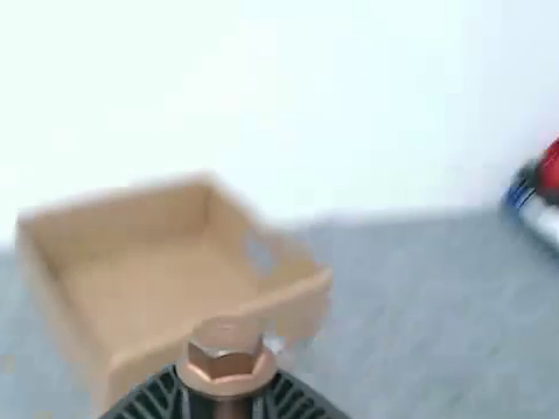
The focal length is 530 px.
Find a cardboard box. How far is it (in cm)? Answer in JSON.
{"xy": [126, 267], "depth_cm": 50.6}
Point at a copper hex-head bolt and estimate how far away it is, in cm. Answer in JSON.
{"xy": [228, 362], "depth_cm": 10.7}
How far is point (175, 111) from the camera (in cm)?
49.4
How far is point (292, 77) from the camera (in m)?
0.514
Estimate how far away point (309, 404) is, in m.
0.107
